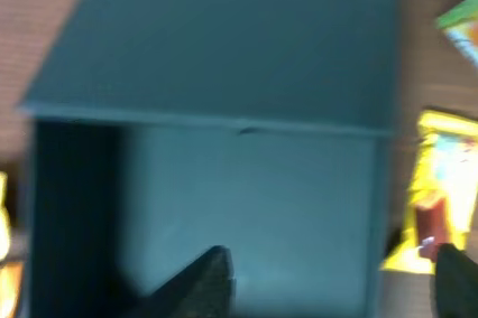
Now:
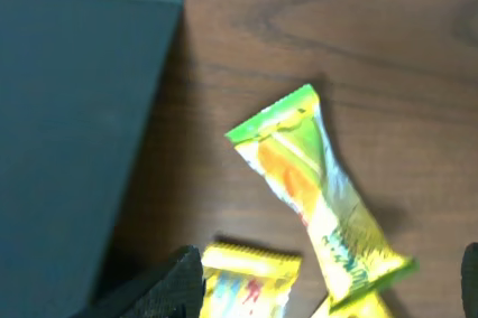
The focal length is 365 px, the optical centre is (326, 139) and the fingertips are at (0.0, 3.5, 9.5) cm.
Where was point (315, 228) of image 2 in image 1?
out of view
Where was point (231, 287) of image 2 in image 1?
[450, 141]
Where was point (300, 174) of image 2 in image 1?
out of view
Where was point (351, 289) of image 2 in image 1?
out of view
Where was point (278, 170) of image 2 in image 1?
out of view
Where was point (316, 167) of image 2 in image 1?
out of view
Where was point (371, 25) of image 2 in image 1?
out of view
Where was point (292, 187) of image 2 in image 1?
out of view
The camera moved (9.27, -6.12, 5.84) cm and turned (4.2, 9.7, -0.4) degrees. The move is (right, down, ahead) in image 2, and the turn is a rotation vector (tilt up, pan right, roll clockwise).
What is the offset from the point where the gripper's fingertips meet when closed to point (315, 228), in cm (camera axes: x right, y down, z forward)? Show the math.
In image 1: out of view, so can't triangulate
Estimated depth: about 18.8 cm
Right of the camera = (x - centre x) * depth / focal length = (315 - 326) * 18.8 / 365 = -0.6 cm
Down from the camera = (y - centre y) * depth / focal length = (228 - 139) * 18.8 / 365 = 4.6 cm
From the fingertips = (right, down, depth) - fingertips = (-0.6, 4.6, 18.8) - (0.0, 3.5, 9.5) = (-0.6, 1.1, 9.3) cm
Between the fingers? no
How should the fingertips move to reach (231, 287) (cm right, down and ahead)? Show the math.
In image 1: (450, 141)
Lens distortion: small
With the camera's turn undone = (450, 141) rotated by (-4.2, -9.7, 0.4) degrees = (384, 168)
Disparity in x = 384 - 231 = 153 px
Pixels from centre = 384 - 326 = 58 px
Depth = (focal length * move right - pixels from centre * move ahead) / disparity = (365 * 9.27 - 58 * 5.84) / 153 = (3383.55 - 338.72) / 153 = 3044.83 / 153 = 19.9 cm
Right of the camera = (x - centre x) * depth / focal length = (231 - 326) * 19.9 / 365 = -5.2 cm
Down from the camera = (y - centre y) * depth / focal length = (287 - 139) * 19.9 / 365 = 8.1 cm
From the fingertips = (right, down, depth) - fingertips = (-5.2, 8.1, 19.9) - (0.0, 3.5, 9.5) = (-5.2, 4.6, 10.4) cm
Between the fingers? no
